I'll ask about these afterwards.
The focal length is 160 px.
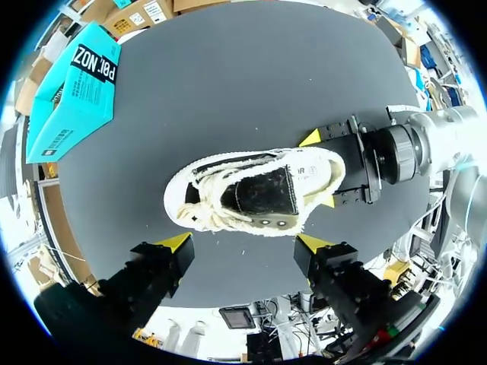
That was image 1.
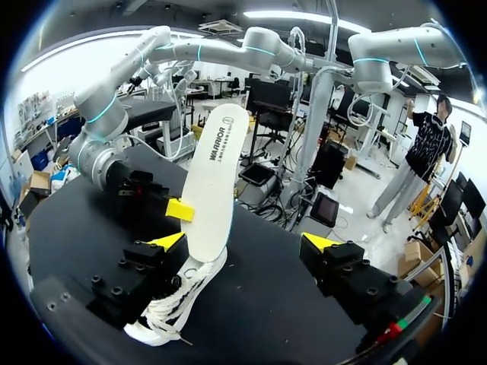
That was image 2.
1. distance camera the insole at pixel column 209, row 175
Roughly 22.5 cm
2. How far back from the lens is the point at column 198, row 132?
Roughly 225.2 cm
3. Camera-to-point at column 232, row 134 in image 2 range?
Roughly 22.8 cm
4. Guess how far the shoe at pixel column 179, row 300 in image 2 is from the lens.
Roughly 14.0 cm
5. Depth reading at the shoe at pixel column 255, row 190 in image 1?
Roughly 16.1 cm
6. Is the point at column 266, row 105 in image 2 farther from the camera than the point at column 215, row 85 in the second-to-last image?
Yes
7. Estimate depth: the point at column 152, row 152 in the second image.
Roughly 55.8 cm
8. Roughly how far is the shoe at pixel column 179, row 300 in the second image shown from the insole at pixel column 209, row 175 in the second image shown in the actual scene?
Roughly 17.7 cm
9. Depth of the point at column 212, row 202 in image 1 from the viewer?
Roughly 15.9 cm
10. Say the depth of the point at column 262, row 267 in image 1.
Roughly 26.3 cm
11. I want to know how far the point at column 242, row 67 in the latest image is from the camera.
Roughly 47.6 cm
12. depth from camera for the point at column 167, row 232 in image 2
Roughly 30.3 cm
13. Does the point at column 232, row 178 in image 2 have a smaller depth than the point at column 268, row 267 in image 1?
Yes
